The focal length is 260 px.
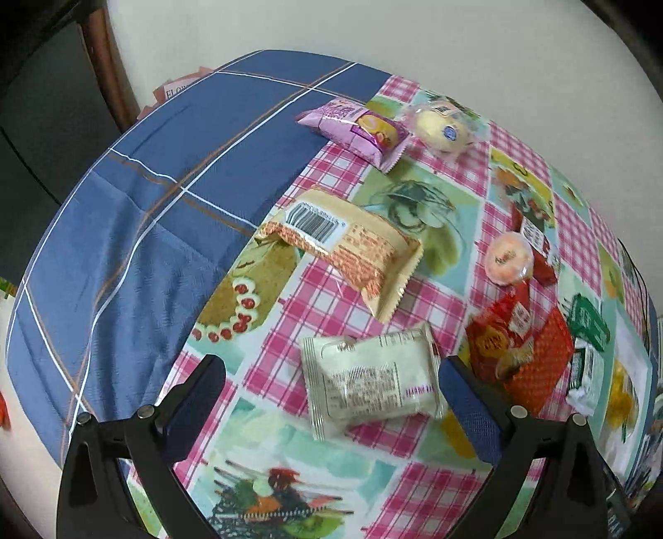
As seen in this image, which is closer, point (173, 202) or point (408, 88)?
point (173, 202)

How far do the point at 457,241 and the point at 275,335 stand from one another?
16.5 centimetres

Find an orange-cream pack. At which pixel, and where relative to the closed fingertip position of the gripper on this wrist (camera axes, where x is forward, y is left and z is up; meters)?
(348, 245), offset (0.011, -0.011, 0.057)

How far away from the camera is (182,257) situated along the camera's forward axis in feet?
0.550

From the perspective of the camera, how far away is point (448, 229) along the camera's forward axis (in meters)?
0.201

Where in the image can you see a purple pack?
(356, 131)

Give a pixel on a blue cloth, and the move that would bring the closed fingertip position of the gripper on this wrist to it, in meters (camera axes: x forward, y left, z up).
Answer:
(145,232), offset (0.040, 0.156, 0.079)

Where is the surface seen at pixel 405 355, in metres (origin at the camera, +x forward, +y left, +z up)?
(0.141, -0.044, -0.041)

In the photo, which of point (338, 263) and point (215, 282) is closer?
point (338, 263)

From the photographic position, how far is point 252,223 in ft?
0.604

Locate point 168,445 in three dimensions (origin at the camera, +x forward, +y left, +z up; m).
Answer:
(0.054, 0.049, -0.048)

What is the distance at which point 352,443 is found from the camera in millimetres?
137

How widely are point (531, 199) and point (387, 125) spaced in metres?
0.208

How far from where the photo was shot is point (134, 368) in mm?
134

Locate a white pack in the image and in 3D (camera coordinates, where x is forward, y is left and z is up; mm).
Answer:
[369,379], at (136, -22, -53)

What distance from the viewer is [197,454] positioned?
12.2cm

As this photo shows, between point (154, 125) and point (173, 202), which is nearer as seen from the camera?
point (173, 202)

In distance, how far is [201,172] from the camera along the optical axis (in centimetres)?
19.8

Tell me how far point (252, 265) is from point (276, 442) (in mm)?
119

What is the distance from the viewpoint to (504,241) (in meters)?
0.178

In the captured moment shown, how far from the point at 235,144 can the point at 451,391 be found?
26.6 centimetres
